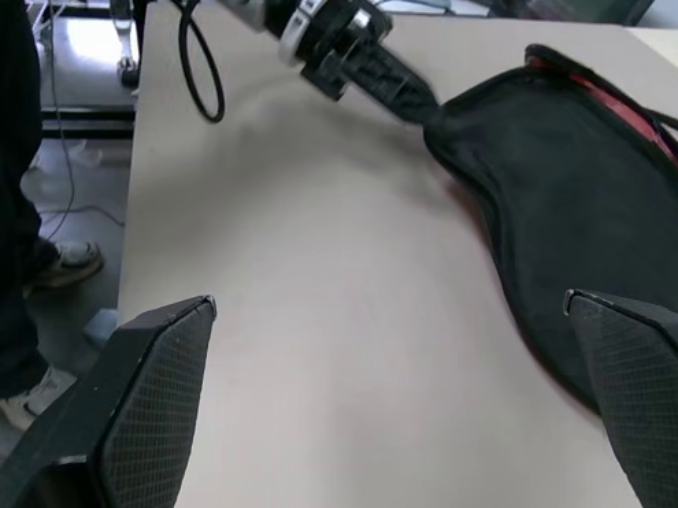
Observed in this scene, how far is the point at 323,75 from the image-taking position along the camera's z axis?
0.384 m

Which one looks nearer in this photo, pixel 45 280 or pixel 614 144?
pixel 614 144

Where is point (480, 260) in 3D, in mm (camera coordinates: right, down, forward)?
(90, 4, 346)

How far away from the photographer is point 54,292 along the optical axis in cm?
105.7

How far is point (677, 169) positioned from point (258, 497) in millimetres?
351

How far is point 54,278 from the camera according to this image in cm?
103.7

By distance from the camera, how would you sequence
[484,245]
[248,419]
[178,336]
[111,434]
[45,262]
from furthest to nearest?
[45,262] → [484,245] → [248,419] → [178,336] → [111,434]

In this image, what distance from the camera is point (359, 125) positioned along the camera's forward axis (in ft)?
1.413

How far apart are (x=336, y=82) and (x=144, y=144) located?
0.142 m

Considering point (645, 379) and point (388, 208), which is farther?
point (388, 208)

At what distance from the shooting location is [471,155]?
36.4 centimetres

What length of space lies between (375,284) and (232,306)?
8.4cm

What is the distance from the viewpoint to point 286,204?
35.3cm

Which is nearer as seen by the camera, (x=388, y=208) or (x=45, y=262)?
(x=388, y=208)

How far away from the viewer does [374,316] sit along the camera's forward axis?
298 millimetres

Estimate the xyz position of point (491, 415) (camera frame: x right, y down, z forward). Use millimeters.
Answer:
(75, 80, 264)

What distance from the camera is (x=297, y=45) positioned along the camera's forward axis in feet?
1.227

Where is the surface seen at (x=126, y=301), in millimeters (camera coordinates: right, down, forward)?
(-111, 25, 280)

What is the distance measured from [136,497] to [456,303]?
0.266 m

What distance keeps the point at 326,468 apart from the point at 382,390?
0.163 feet

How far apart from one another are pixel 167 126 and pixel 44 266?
782 millimetres

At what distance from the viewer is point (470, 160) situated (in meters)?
0.360

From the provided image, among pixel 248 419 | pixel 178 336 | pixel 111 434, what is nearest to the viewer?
pixel 111 434
